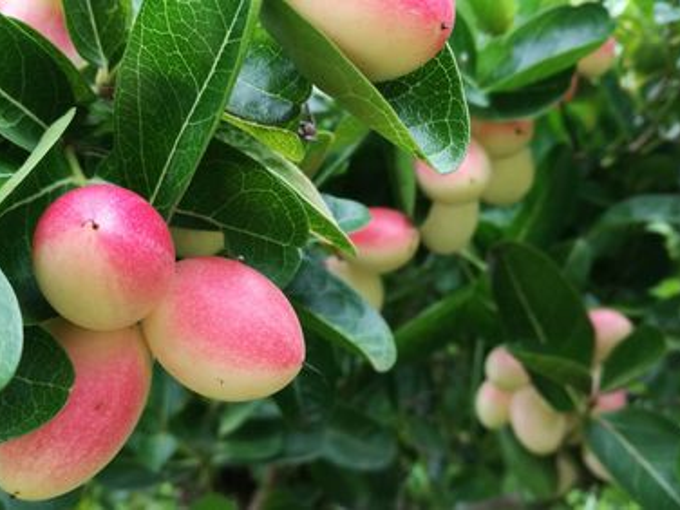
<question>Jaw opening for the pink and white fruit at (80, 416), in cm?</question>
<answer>1.5 cm</answer>
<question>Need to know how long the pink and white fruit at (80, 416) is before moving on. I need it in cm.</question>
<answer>2.2 cm</answer>
